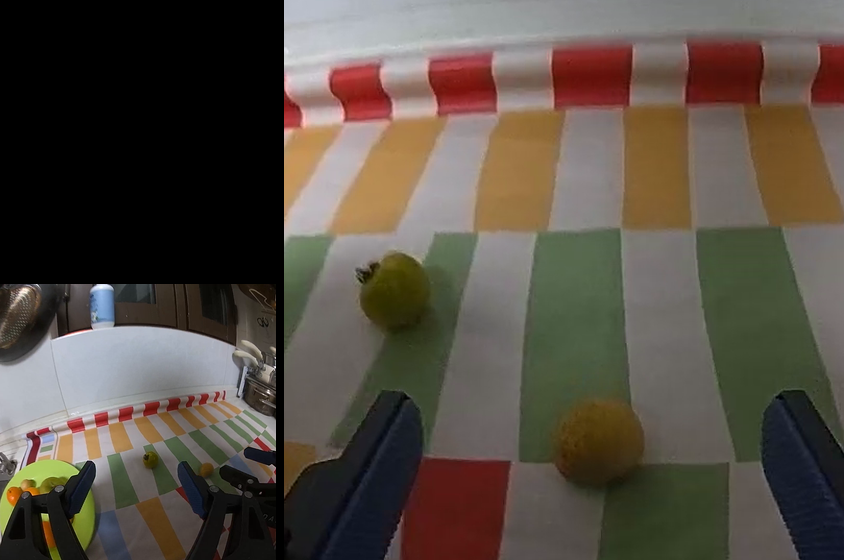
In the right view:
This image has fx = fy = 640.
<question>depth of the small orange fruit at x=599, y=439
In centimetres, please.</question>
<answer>18.0 cm</answer>
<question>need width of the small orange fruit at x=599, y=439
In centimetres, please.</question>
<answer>2.7 cm</answer>
